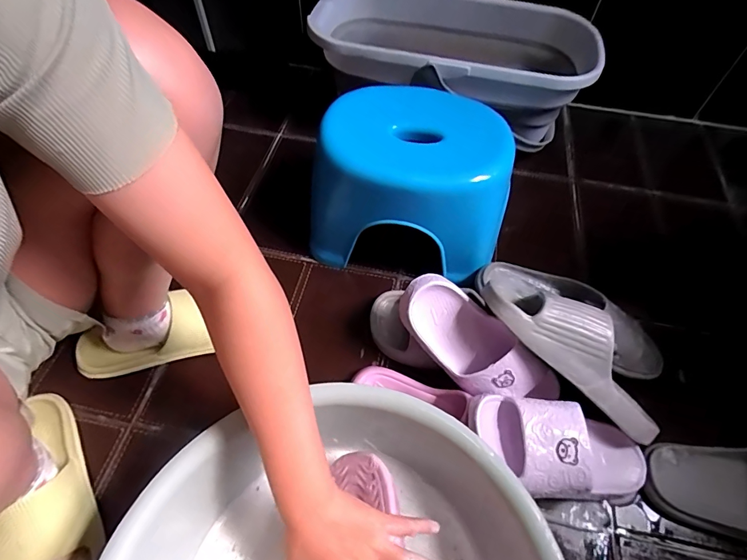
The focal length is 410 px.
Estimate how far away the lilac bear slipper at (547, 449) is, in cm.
45.9
